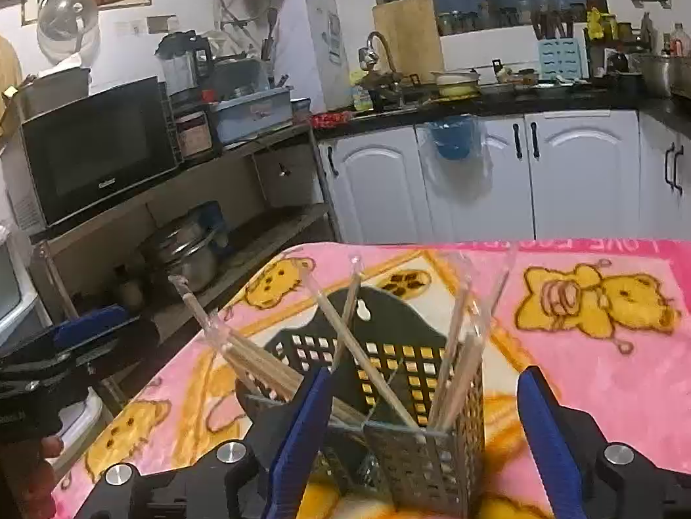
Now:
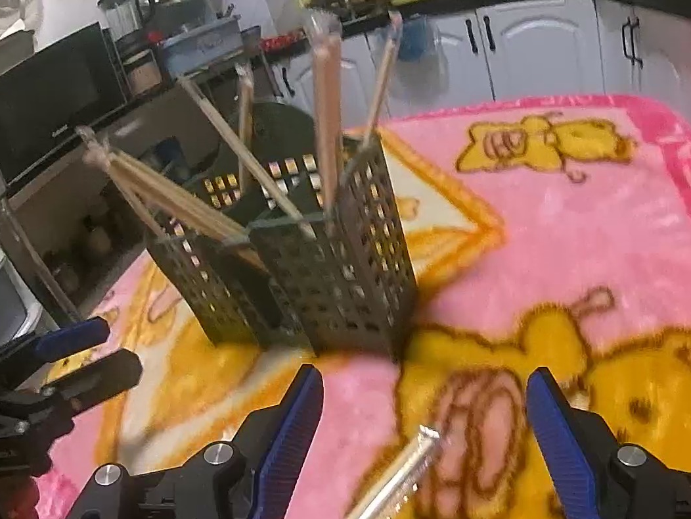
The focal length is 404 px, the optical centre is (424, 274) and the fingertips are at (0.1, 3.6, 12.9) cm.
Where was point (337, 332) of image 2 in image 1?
[420, 497]
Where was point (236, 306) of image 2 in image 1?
[323, 462]
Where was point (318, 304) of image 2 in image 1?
[409, 479]
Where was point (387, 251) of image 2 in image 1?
[474, 442]
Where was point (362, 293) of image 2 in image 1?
[455, 481]
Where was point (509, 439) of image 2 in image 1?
out of view
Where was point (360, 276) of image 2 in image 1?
[456, 472]
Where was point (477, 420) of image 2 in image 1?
out of view
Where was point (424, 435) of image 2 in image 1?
out of view
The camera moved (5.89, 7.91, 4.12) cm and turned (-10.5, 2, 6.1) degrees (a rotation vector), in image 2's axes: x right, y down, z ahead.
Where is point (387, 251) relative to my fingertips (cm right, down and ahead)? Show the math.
In image 1: (474, 442)
Lens distortion: too large to triangulate
Estimated depth ~ 24.7 cm
Right of the camera = (x - centre x) * depth / focal length = (387 - 424) * 24.7 / 404 = -2.3 cm
Down from the camera = (y - centre y) * depth / focal length = (251 - 274) * 24.7 / 404 = -1.4 cm
Offset = (right, down, depth) - fingertips = (-2.3, -1.4, 24.7) - (0.1, 3.6, 12.9) = (-2.4, -5.0, 11.8) cm
If I closed now, would that point be between the fingertips? no
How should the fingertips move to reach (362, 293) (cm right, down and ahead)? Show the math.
In image 1: (455, 481)
Lens distortion: too large to triangulate
Estimated depth ~ 23.0 cm
Right of the camera = (x - centre x) * depth / focal length = (362 - 424) * 23.0 / 404 = -3.5 cm
Down from the camera = (y - centre y) * depth / focal length = (293 - 274) * 23.0 / 404 = 1.1 cm
Offset = (right, down, depth) - fingertips = (-3.5, 1.1, 23.0) - (0.1, 3.6, 12.9) = (-3.6, -2.5, 10.1) cm
If I closed now, would that point be between the fingertips? no
